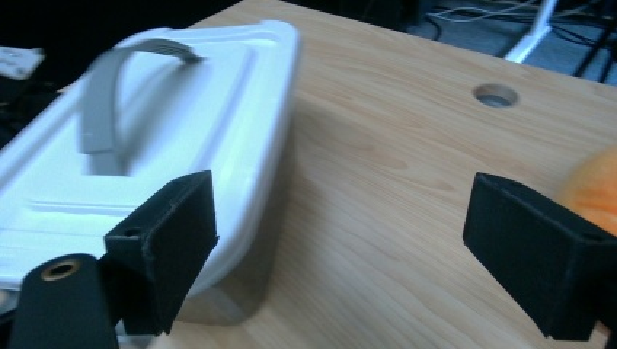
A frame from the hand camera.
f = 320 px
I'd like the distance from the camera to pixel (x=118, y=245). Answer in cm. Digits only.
6.2
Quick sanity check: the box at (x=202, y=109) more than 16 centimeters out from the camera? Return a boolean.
true
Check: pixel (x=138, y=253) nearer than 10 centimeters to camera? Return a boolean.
true
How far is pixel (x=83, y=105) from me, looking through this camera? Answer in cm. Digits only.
18.6
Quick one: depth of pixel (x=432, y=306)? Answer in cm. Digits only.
23.3
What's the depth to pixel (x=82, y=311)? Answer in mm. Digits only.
51
